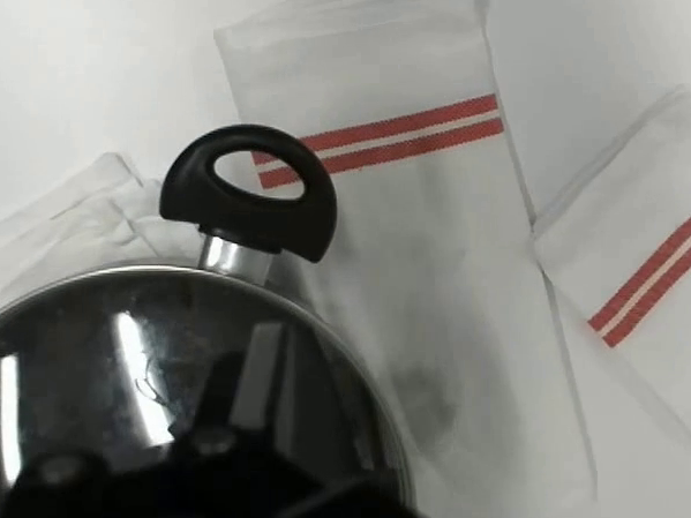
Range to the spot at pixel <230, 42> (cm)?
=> 49.8 cm.
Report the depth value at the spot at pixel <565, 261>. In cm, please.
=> 53.3 cm.
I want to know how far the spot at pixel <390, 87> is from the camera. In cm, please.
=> 50.8 cm.
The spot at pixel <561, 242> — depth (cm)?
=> 53.2 cm.
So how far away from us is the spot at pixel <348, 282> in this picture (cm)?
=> 51.5 cm.
